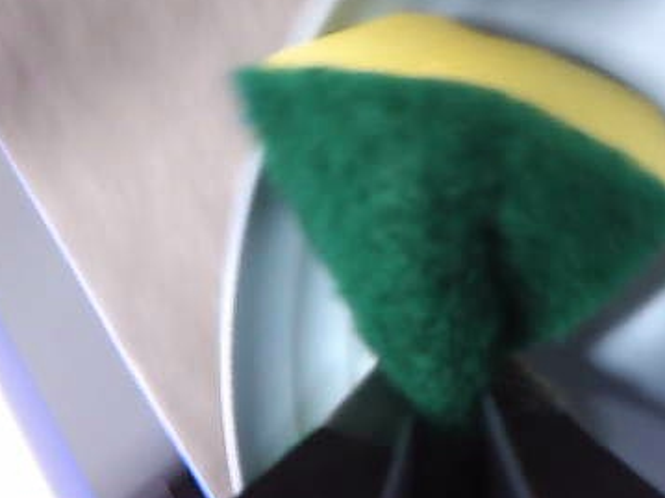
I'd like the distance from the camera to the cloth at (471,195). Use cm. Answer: 12.0 centimeters
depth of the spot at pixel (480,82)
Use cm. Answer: 13.4 centimeters
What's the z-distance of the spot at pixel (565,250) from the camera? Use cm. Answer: 12.5 centimeters
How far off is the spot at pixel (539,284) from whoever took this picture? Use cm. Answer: 12.5 centimeters
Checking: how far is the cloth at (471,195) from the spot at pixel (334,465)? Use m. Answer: 0.046 meters
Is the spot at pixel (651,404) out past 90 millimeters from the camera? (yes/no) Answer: Yes
